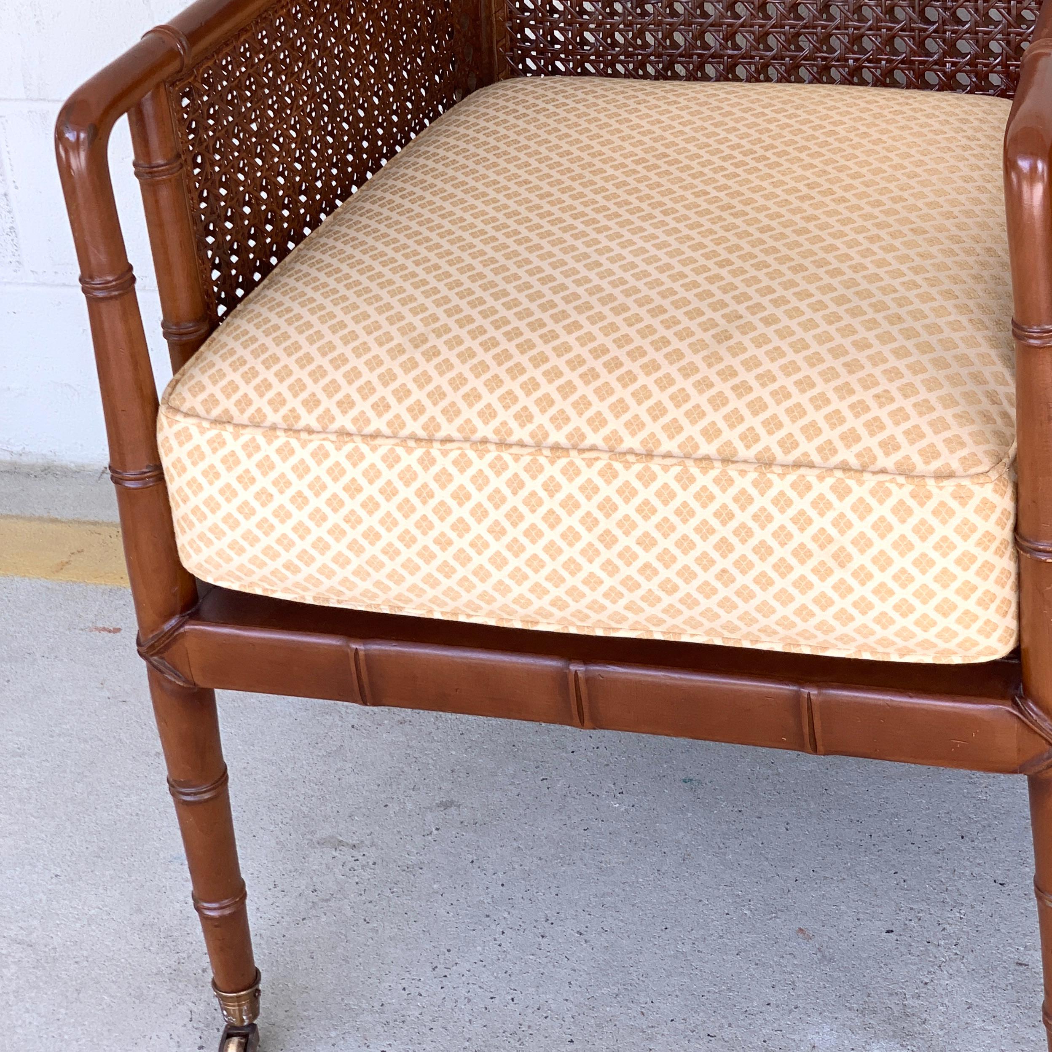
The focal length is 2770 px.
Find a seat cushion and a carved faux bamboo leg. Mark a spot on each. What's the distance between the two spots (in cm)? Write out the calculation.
Seat cushion: pixel (636, 378), depth ≈ 158.2 cm
Carved faux bamboo leg: pixel (211, 849), depth ≈ 176.0 cm
Offset in the image plane ≈ 41.1 cm
Depth offset = 176.0 - 158.2 = 17.8 cm
Distance = sqrt(offset in the image plane^2 + depth offset^2) = sqrt(41.1^2 + 17.8^2) = 44.8 cm
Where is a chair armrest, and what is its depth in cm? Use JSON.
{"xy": [291, 67], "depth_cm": 178.4}
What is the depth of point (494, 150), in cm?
184.5
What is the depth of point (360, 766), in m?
2.090
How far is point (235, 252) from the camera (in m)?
1.738
